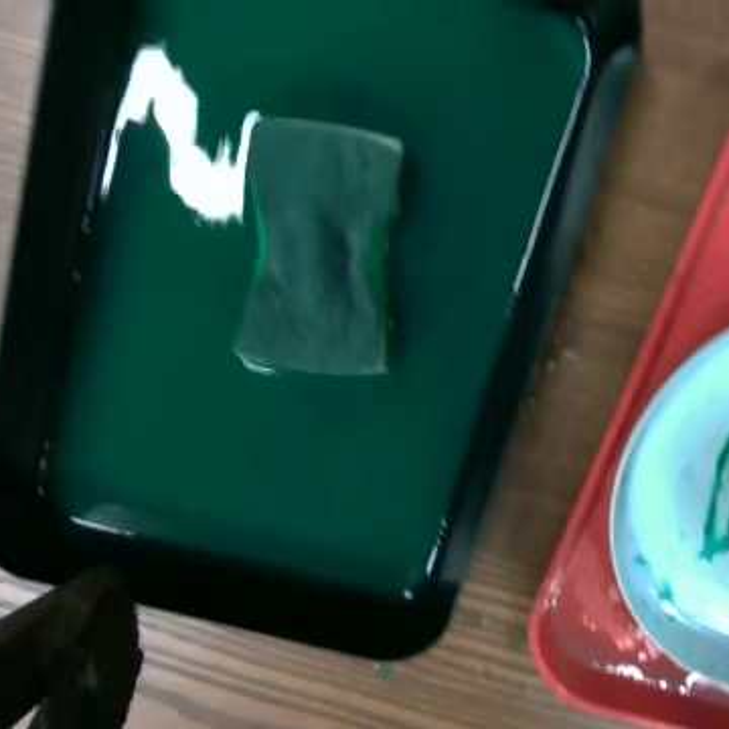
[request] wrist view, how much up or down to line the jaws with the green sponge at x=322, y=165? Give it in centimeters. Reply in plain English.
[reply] In the tool frame, the up-or-down offset from the tool line to the green sponge at x=322, y=165 is 3.4 centimetres up.
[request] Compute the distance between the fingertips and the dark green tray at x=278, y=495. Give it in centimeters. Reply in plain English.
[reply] The gap from the gripper tips to the dark green tray at x=278, y=495 is around 20.3 centimetres.
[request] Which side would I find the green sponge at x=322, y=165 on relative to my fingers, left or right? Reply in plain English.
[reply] The side of the gripper that the green sponge at x=322, y=165 is on is the left.
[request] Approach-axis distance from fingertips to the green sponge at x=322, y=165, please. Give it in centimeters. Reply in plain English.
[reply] The approach-axis offset between the TCP and the green sponge at x=322, y=165 is 16.8 centimetres.
